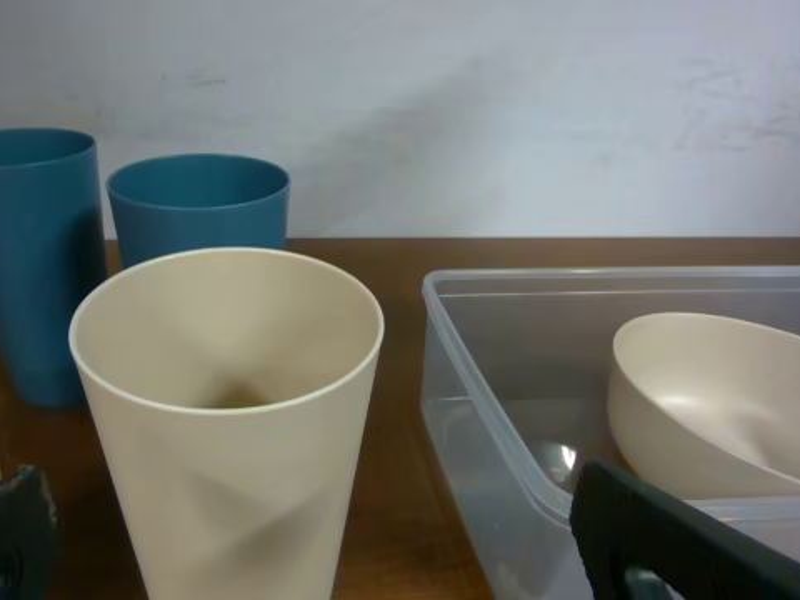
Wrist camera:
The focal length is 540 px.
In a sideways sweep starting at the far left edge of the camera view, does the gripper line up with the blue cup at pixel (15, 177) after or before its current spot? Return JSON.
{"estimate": "before"}
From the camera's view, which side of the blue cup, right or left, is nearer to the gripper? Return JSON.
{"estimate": "right"}
